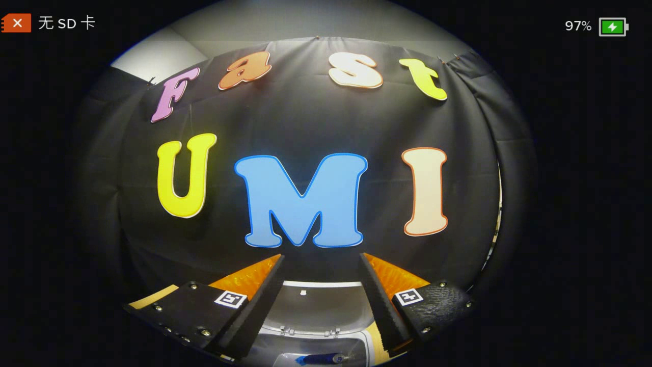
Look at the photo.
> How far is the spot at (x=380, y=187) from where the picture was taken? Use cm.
39.8
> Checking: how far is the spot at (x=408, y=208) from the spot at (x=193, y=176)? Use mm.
628
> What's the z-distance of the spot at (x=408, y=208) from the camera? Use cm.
40.0
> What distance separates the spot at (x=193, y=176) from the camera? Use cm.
36.8
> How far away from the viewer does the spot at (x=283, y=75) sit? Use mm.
395
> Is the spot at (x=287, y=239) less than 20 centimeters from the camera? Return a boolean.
False
